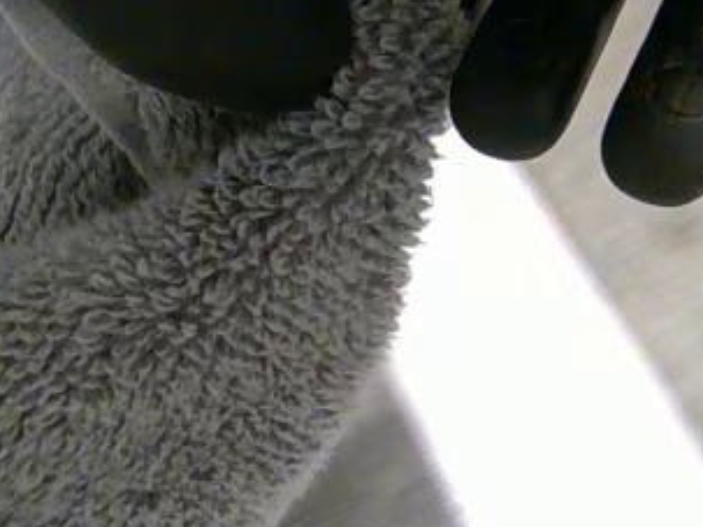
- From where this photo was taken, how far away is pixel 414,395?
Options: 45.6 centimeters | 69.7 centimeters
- 45.6 centimeters
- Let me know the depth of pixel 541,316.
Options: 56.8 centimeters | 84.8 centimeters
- 56.8 centimeters
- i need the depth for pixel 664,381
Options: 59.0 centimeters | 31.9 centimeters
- 59.0 centimeters
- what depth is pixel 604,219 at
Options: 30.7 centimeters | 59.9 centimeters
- 59.9 centimeters
